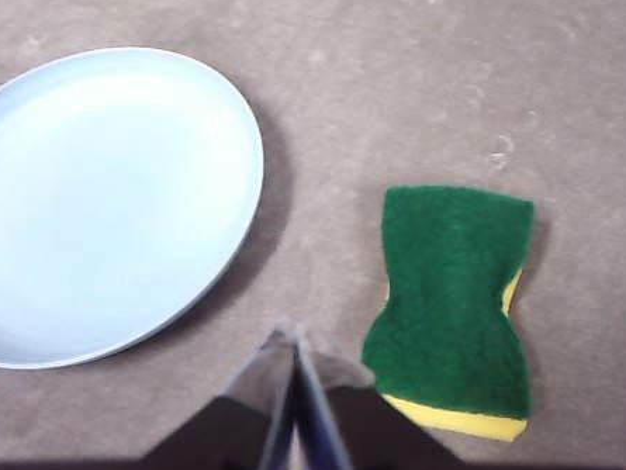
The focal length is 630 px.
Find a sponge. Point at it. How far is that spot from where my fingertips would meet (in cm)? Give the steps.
Where the fingertips would meet: pixel (296, 338), depth ≈ 13.4 cm
Sponge: pixel (443, 352), depth ≈ 25.1 cm
Forward = object depth - fingertip depth = 25.1 - 13.4 = 11.7 cm
Right of the fingertips ≈ 5.8 cm
Down from the fingertips ≈ 2.8 cm
Total distance = √(forward² + right² + down²) = √(11.7² + 5.8² + 2.8²) = 13.4 cm
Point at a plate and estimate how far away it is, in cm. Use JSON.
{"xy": [83, 203], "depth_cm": 35.2}
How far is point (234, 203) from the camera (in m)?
0.334
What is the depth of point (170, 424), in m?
0.287
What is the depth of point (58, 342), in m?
0.305
